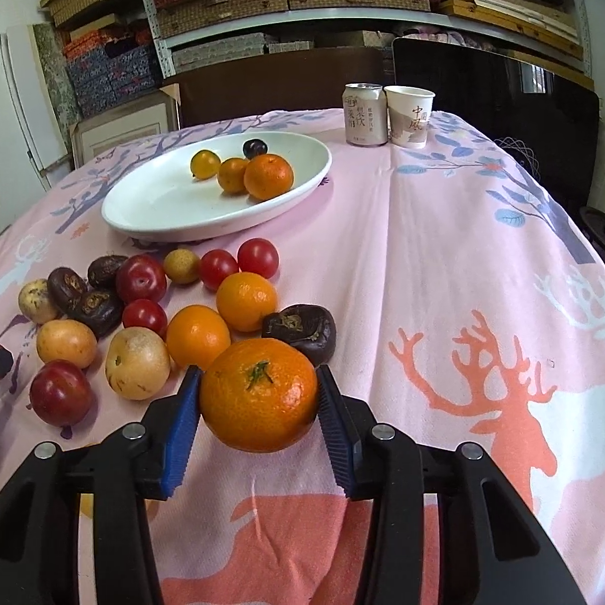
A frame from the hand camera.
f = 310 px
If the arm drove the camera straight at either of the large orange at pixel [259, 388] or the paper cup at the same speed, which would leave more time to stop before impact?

The paper cup

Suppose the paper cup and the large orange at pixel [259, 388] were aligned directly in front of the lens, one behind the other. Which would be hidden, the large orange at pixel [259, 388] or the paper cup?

The paper cup

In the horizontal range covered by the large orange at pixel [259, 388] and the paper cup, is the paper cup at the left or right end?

Right

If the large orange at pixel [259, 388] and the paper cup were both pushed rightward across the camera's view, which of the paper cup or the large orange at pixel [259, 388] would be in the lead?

The paper cup

